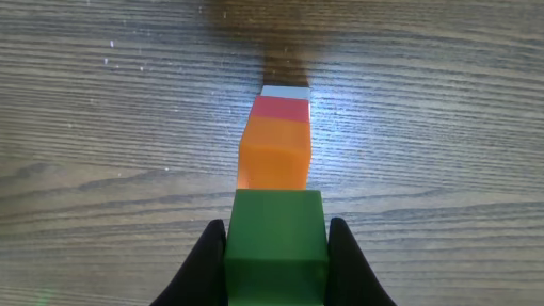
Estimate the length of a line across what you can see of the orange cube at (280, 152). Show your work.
Real span ≈ 2.5 cm
Edge pixels: (240, 151), (311, 154)
Span in the image = √((311 − 240)² + (154 − 151)²) = 71 px
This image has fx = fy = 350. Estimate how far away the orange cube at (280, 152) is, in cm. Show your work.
Depth = focal length × real span ÷ span in the image = 350 × 2.5 ÷ 71 = 12.3 cm
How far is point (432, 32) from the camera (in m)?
0.18
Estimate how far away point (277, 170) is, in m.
0.13
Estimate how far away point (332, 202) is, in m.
0.22
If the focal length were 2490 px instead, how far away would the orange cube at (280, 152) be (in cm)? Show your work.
Depth = focal length × real span ÷ span in the image = 2490 × 2.5 ÷ 71 = 87.7 cm
